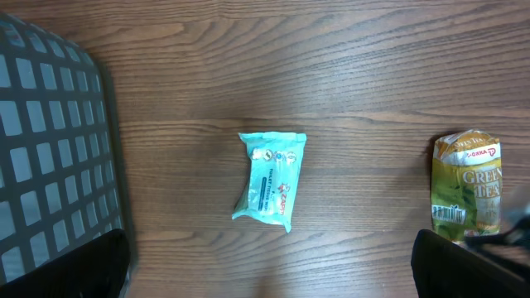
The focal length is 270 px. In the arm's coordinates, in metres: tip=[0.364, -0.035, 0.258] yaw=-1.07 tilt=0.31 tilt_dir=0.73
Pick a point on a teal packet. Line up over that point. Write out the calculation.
Teal packet: at (275, 148)
Going straight down, the gripper lands at: (280, 145)
Gap right in the image ≈ -0.006 m
Gap up in the image ≈ -0.005 m
Image right, in the arm's axes = (cos(yaw), sin(yaw)) = (cos(-1.07), sin(-1.07)) = (0.480, -0.877)
Image up, in the arm's axes = (-sin(yaw), cos(yaw)) = (0.877, 0.480)
Move = gap right × image right + gap up × image up = -0.006 × (0.480, -0.877) + (-0.005) × (0.877, 0.480) = (-0.007, 0.003) m
Goal = tip + move = (0.364, -0.035) + (-0.007, 0.003) = (0.357, -0.032) m
Distance to move = √((-0.007)² + 0.003²) = 0.008 m
Lined up before moving (within 0.02 m)? 0.008 < 0.02, so yes
